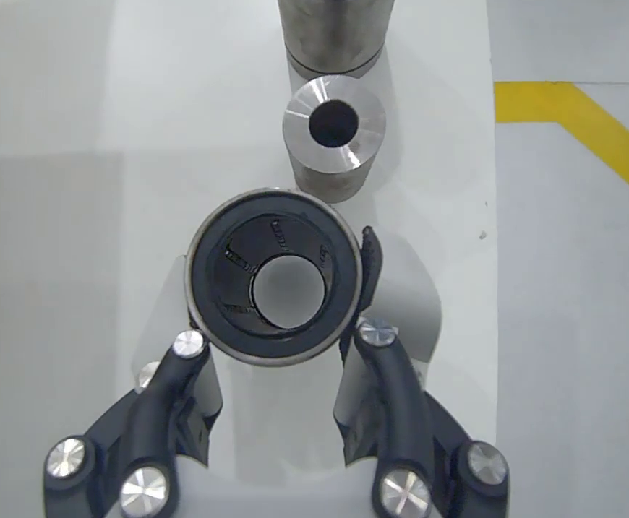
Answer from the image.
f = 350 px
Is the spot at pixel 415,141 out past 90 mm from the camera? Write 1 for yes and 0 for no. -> 1
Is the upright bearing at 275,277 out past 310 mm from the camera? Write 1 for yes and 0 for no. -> 0
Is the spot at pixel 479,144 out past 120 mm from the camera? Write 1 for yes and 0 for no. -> 1
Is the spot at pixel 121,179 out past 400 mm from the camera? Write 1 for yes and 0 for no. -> 0
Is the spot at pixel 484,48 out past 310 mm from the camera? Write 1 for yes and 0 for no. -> 0
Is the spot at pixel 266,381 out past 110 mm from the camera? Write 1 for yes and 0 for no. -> 1
